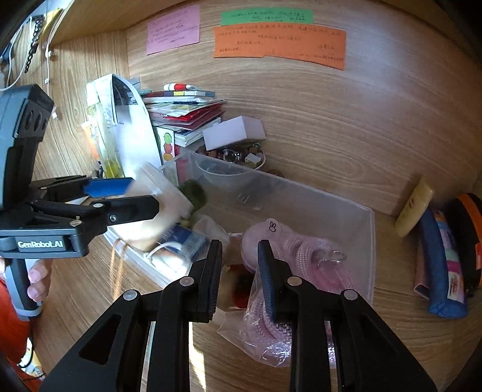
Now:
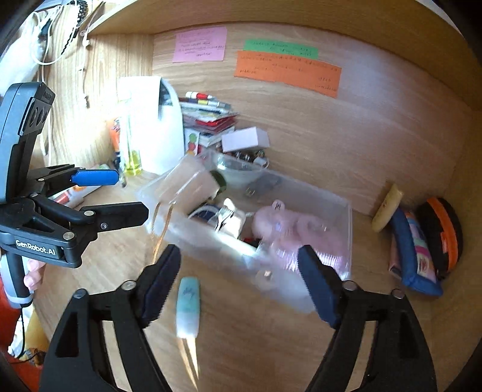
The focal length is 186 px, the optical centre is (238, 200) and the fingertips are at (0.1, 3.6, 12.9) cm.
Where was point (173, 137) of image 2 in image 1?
[145, 140]
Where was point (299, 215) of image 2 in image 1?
[302, 237]
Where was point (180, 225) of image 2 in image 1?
[139, 265]
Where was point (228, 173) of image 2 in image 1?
[213, 177]
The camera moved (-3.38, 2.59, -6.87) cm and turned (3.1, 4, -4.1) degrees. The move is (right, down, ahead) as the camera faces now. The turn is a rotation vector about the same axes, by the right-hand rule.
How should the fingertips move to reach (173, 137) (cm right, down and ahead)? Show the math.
In image 1: (145, 140)
Lens distortion: too large to triangulate
Depth ≈ 31.6 cm
Right of the camera ≈ -12.1 cm
Down from the camera ≈ -11.5 cm
From the fingertips = (right, down, depth) - fingertips = (-12.1, -11.5, 31.6) - (0.1, 3.6, 12.9) = (-12.2, -15.1, 18.7) cm
Between the fingers? no
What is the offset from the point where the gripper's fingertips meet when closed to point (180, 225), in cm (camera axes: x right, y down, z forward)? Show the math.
In image 1: (139, 265)
Lens distortion: too large to triangulate
Depth ≈ 19.7 cm
Right of the camera ≈ -6.4 cm
Down from the camera ≈ 2.8 cm
From the fingertips = (right, down, depth) - fingertips = (-6.4, 2.8, 19.7) - (0.1, 3.6, 12.9) = (-6.5, -0.8, 6.8) cm
Between the fingers? no
